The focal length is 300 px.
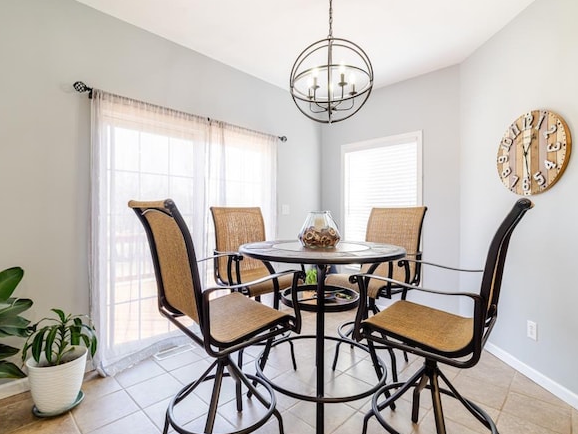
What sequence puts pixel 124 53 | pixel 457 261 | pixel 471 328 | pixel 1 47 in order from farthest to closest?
pixel 457 261 → pixel 124 53 → pixel 1 47 → pixel 471 328

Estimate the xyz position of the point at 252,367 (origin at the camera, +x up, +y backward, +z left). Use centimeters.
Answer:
(-112, -224, 28)

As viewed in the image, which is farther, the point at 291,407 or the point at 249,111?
the point at 249,111

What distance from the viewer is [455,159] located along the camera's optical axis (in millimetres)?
3100

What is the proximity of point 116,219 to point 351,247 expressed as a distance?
5.60 ft

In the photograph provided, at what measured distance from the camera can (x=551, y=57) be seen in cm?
206

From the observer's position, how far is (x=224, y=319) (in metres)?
1.49

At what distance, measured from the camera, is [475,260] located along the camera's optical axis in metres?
2.82

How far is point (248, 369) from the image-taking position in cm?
221

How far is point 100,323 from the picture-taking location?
2.11 m

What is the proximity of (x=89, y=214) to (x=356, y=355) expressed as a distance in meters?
2.29

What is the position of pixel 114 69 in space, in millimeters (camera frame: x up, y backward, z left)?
(1116, -2233, 1324)

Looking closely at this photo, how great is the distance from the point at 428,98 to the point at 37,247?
3700mm

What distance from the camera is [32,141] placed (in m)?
1.88

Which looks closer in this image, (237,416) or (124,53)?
(237,416)

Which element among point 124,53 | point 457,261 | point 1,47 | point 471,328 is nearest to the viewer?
point 471,328

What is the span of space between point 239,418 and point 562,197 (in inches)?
94.3

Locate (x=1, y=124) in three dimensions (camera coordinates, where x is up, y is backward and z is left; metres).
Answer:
(0.56, -1.77, 1.75)

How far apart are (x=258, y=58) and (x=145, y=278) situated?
2262 mm

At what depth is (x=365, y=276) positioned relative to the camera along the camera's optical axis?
137 cm

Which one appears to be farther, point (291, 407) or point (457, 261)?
point (457, 261)

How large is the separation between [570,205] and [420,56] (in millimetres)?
1832

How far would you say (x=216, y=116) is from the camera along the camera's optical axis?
2.90m
